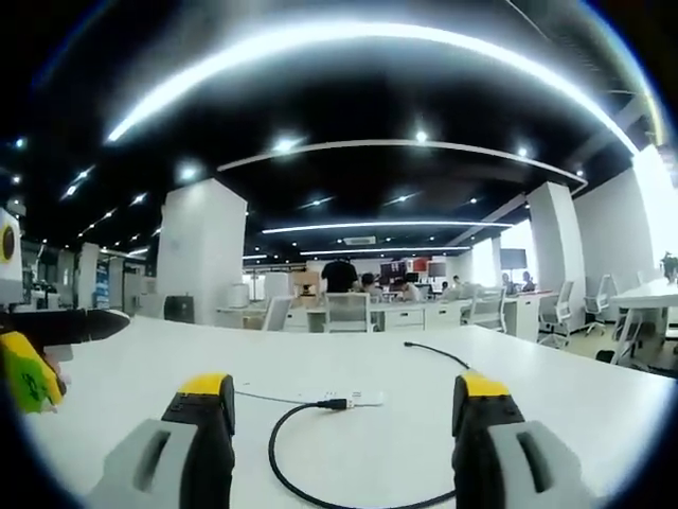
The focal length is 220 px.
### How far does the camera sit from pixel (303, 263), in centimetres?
I'd say 569.6cm.

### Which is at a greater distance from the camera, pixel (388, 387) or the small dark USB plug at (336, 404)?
That's pixel (388, 387).

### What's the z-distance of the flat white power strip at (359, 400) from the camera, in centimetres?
That's 30.5cm.

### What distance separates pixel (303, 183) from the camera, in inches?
152.8in or so.

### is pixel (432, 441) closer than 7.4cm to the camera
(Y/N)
N

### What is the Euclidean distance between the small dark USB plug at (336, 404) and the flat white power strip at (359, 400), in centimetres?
4.8cm or so.

